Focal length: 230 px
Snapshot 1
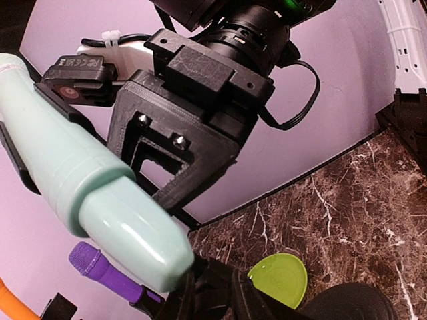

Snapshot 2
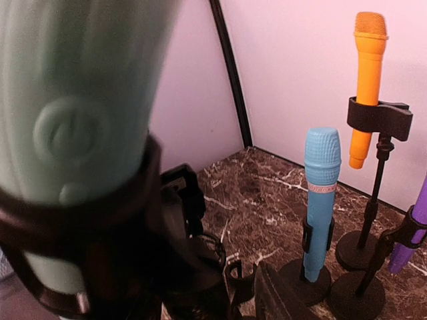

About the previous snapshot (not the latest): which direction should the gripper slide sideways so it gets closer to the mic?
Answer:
left
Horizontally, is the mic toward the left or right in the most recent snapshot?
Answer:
right
